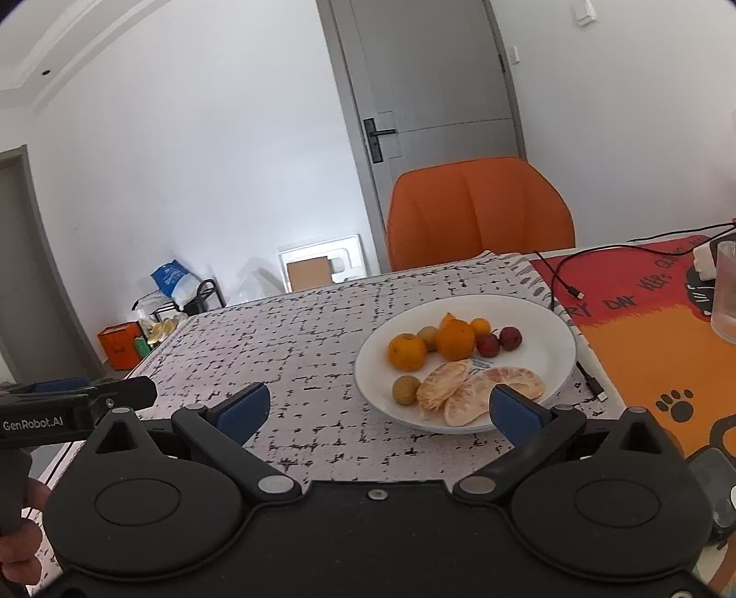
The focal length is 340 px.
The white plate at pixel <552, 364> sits 10.9 inches from the camera.
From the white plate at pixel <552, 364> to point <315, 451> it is 8.8 inches.
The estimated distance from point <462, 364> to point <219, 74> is 78.2 inches.
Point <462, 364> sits 11.8 inches from the camera.
